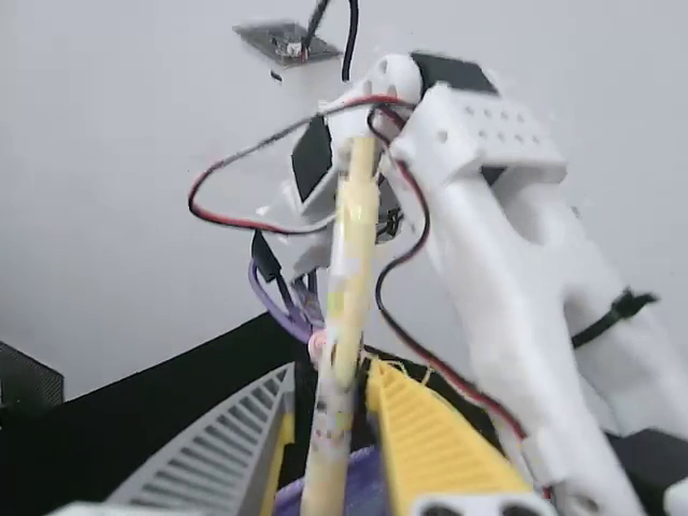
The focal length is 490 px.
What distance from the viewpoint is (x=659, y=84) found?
0.429 m

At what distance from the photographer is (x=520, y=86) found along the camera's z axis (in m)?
0.483

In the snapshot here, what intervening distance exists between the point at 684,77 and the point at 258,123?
1.547 feet

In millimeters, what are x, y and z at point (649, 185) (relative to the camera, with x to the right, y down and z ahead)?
(292, -62, 451)

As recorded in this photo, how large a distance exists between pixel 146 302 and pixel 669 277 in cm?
79.4

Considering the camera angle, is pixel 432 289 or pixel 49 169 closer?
pixel 432 289

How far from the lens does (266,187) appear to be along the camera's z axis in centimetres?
69.0

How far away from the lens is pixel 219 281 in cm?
78.8

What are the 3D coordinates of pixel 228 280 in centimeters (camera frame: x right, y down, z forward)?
(-16.6, 4.3, 77.9)

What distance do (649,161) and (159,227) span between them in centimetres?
68.9

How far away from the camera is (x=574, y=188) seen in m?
0.479

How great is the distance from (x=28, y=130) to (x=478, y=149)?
0.999 m

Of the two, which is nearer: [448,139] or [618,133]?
[448,139]

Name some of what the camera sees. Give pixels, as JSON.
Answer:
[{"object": "pen", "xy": [346, 289]}, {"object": "pouch", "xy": [355, 488]}]

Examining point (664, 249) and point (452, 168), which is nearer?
point (452, 168)

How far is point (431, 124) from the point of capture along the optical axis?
0.149 metres

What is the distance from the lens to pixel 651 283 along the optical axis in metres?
0.464

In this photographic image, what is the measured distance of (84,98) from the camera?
80.5 cm
